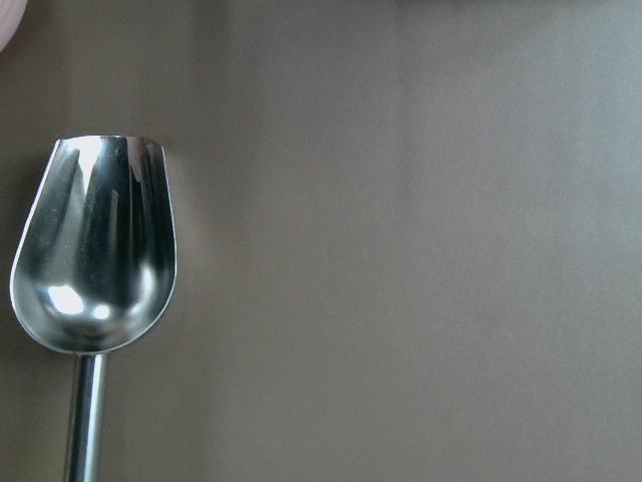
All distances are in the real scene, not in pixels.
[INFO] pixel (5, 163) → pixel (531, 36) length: 39.3 centimeters
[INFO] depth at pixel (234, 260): 32.7 centimeters
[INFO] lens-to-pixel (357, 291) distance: 33.2 centimeters
